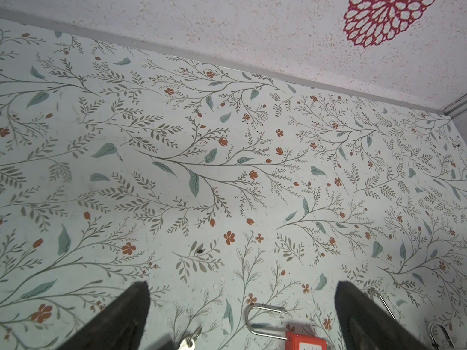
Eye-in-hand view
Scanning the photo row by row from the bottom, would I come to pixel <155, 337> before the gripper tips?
Yes.
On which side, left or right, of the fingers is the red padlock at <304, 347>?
To bring the tool in line with the red padlock at <304, 347>, nudge it right.
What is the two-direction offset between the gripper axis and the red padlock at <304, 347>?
To line the gripper up with the red padlock at <304, 347> in its own frame, it should move 0.077 m right and 0.191 m down.
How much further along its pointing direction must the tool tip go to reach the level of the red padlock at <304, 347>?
Ignoring sideways offset, the red padlock at <304, 347> is ahead of the fingertips along the tool axis by 0.068 m.
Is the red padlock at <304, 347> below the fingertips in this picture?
Yes.
